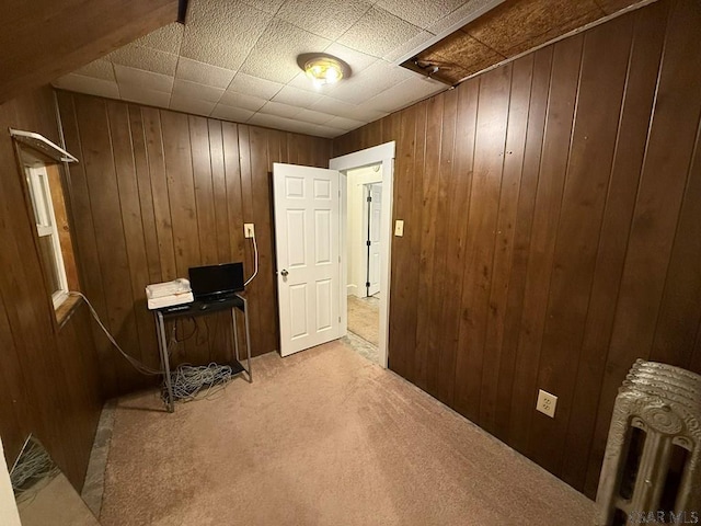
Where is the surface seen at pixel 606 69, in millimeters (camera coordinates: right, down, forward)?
(1139, -861, 1231)

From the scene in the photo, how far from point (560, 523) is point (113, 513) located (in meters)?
2.15

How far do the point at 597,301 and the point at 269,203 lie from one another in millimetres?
2559

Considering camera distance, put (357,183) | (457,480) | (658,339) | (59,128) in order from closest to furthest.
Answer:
1. (658,339)
2. (457,480)
3. (59,128)
4. (357,183)

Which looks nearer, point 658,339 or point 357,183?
point 658,339

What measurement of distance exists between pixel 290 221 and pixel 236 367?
1.45m

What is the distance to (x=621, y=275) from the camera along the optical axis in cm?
125

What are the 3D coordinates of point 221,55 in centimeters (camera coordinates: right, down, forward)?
(-68, -109, 145)

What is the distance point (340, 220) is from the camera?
3.03m

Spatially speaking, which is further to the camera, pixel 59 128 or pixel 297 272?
pixel 297 272

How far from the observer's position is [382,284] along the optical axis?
2.53m

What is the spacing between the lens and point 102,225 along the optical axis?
204cm

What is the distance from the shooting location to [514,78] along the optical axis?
1.54m

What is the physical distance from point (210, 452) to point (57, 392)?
2.83ft

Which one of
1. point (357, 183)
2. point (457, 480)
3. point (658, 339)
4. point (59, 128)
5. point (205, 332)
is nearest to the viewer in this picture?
point (658, 339)

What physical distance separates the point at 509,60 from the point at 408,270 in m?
1.47

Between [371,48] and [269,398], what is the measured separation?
2.42 meters

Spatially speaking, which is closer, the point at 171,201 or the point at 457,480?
the point at 457,480

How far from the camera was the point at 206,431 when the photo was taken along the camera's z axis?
1.88 meters

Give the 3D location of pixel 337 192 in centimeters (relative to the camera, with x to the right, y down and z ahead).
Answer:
(-13, -75, 294)

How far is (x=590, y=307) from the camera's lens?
1.36m

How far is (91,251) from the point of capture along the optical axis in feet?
6.63

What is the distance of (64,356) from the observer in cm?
146
